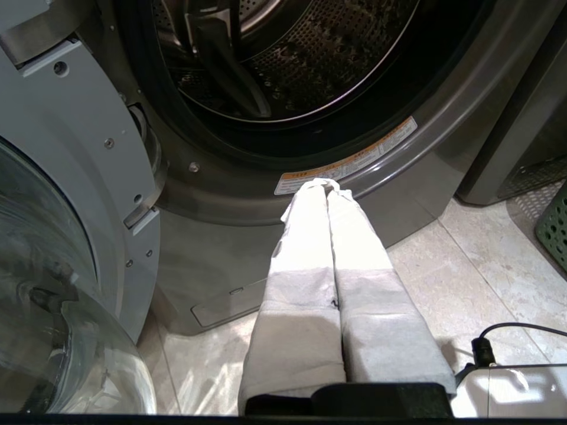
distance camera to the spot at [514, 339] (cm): 77.2
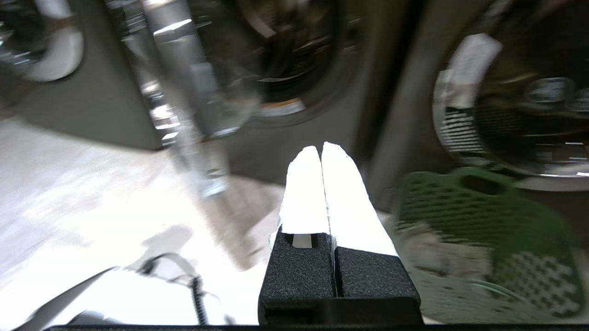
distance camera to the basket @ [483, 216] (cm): 80.4
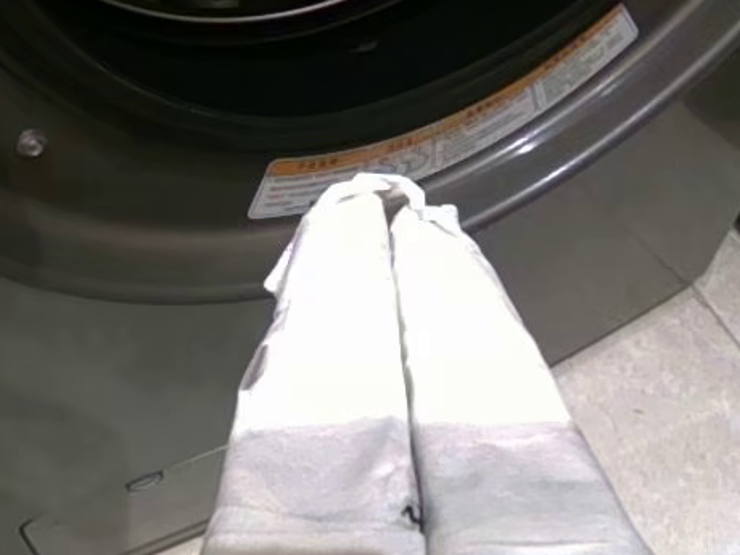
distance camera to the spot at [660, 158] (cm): 69.9
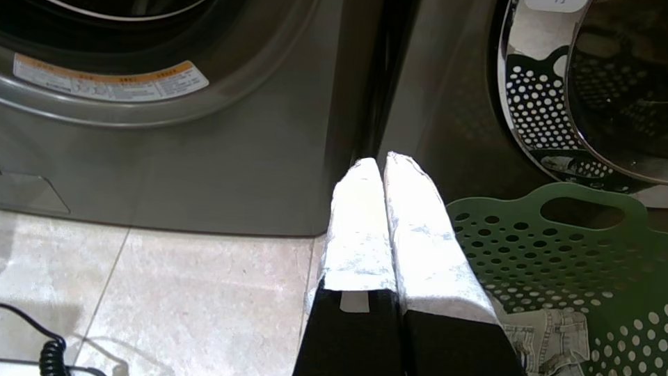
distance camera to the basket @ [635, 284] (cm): 65.7
